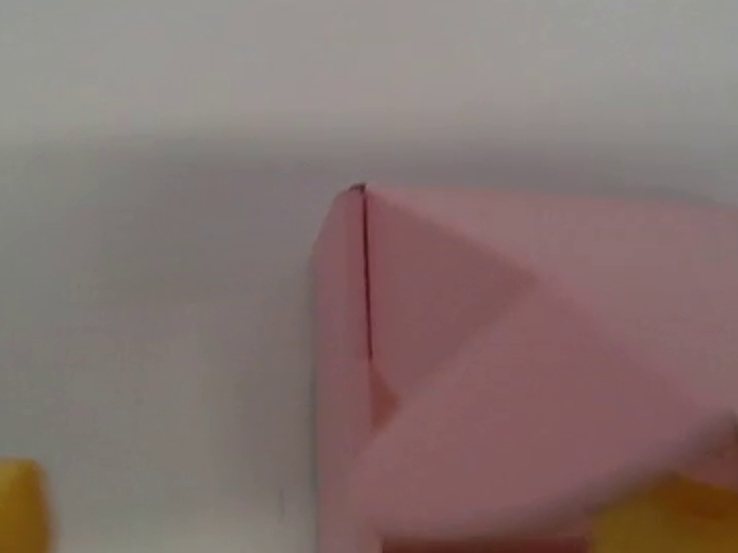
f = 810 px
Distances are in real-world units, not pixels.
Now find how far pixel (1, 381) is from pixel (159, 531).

0.054 meters

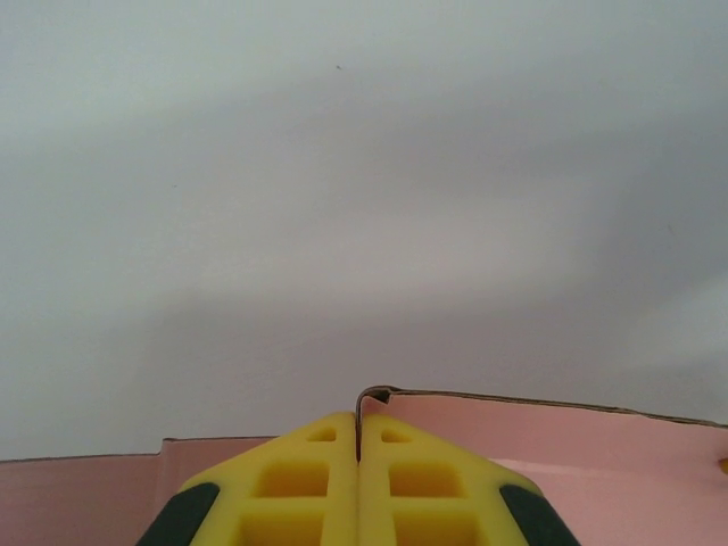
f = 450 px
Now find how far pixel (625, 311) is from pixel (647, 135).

0.119 meters

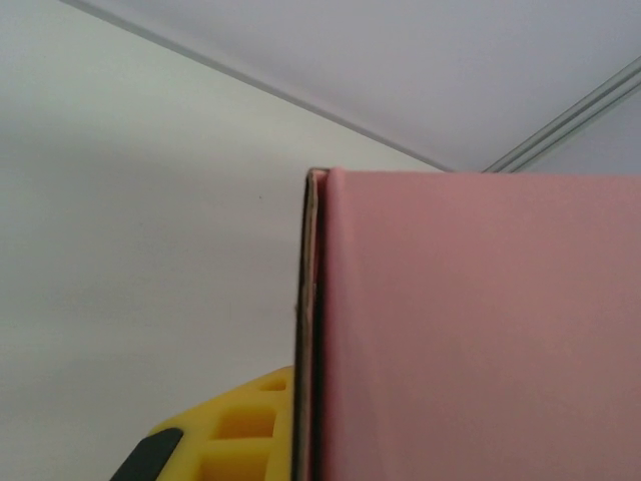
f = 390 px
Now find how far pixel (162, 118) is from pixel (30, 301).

0.193 meters

